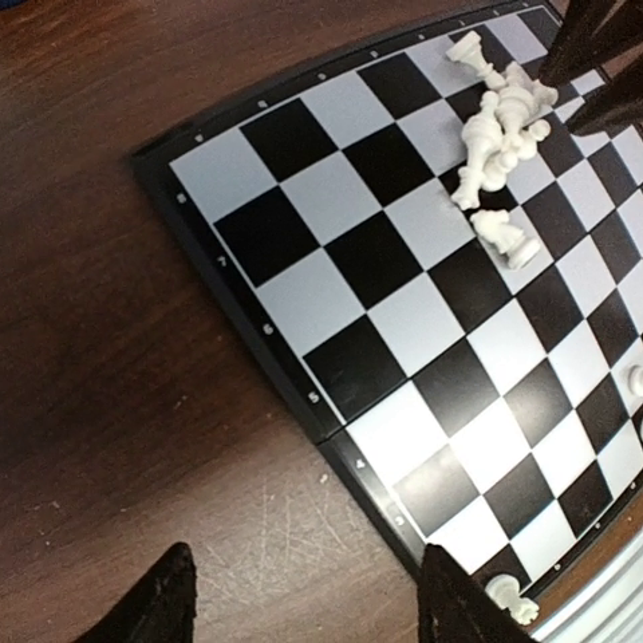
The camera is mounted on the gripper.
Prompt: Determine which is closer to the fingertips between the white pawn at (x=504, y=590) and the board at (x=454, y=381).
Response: The board

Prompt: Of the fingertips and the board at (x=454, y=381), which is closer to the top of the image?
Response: The board at (x=454, y=381)

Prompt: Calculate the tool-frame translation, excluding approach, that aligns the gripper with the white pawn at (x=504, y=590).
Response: Right: 9.0 cm; down: 9.1 cm

